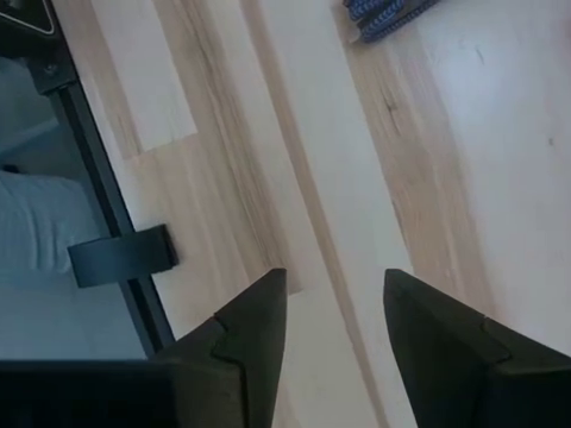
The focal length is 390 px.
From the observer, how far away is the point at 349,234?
20.7cm

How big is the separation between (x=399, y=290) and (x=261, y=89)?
147 millimetres

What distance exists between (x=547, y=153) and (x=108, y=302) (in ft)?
0.860

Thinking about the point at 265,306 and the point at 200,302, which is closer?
the point at 265,306

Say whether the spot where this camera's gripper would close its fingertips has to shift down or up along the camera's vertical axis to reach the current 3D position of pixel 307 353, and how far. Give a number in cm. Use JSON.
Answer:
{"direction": "down", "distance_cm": 6.1}

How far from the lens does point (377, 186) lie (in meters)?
0.202

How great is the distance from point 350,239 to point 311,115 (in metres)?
0.069

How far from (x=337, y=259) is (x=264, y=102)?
0.305ft

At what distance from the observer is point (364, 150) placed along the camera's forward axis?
0.659ft

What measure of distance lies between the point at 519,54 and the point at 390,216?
102mm

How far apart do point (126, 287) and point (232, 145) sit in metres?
0.103

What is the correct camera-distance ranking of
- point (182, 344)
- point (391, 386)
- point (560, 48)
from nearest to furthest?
point (182, 344) → point (560, 48) → point (391, 386)

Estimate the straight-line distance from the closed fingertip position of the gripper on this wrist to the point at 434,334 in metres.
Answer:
0.038

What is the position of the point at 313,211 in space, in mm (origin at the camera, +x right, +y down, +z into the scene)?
(15, -2, 208)

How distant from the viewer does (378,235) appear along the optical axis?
205 mm

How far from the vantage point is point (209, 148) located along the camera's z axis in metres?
0.213

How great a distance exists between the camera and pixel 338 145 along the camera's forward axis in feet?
0.664

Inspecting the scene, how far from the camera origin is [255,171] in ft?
0.691

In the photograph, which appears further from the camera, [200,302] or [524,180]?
[200,302]

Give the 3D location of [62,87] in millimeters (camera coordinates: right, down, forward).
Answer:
(-125, -71, 219)

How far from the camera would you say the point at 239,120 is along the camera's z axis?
20.8cm

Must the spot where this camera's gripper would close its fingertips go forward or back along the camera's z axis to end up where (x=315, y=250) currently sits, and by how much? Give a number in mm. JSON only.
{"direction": "forward", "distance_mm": 102}

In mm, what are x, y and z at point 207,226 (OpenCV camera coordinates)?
(-43, 7, 218)

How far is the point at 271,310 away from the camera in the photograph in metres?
0.078

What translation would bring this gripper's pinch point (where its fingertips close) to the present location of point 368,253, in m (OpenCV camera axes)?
(0.030, 0.002, 0.098)

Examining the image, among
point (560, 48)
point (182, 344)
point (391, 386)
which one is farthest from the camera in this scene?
point (391, 386)

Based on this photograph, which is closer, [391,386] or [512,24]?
[512,24]
